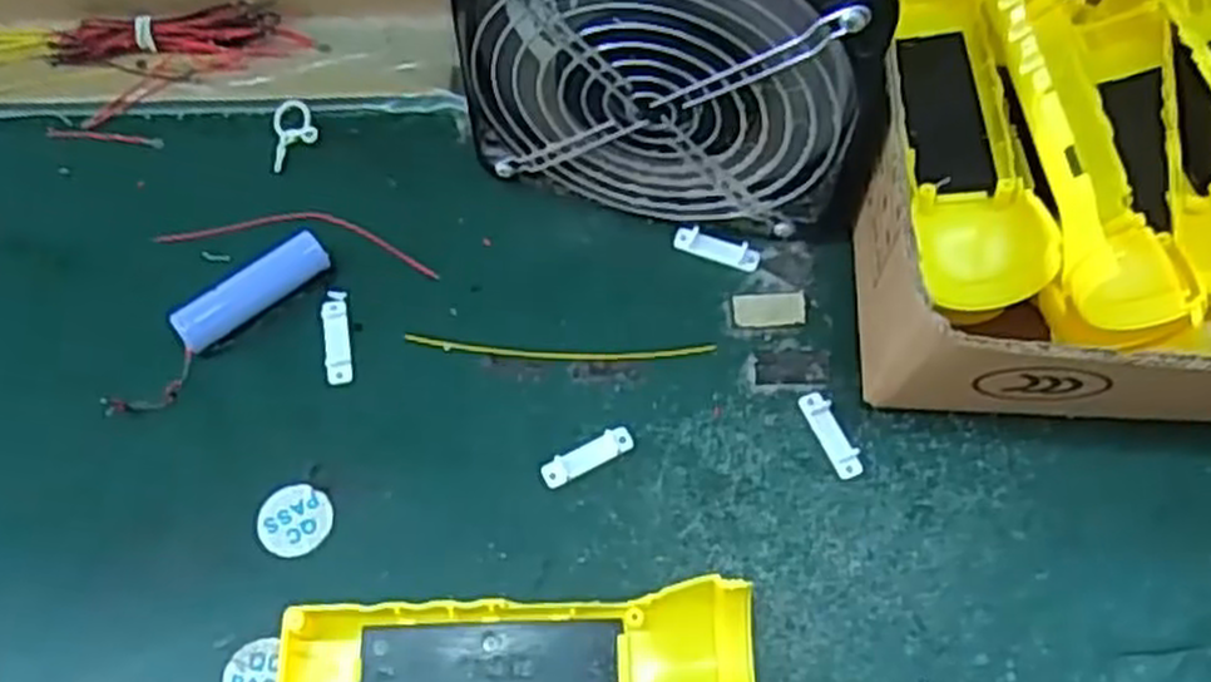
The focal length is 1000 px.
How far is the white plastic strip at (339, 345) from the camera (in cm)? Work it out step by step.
Opposite edges: (333, 300), (340, 385)
Physical size ≈ 3.5 cm
Apparent size = √((340 - 333)² + (385 - 300)²) = 85 px
Distance = focal length × physical size / apparent size = 1000 × 3.5 / 85 = 41.2 cm
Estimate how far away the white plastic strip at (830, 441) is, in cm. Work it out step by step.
Opposite edges: (808, 393), (857, 476)
Physical size ≈ 3.8 cm
Apparent size = √((857 - 808)² + (476 - 393)²) = 96 px
Distance = focal length × physical size / apparent size = 1000 × 3.8 / 96 = 39.6 cm
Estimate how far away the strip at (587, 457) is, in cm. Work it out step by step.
Opposite edges: (542, 480), (630, 434)
Physical size ≈ 3.9 cm
Apparent size = √((630 - 542)² + (480 - 434)²) = 99 px
Distance = focal length × physical size / apparent size = 1000 × 3.9 / 99 = 39.4 cm
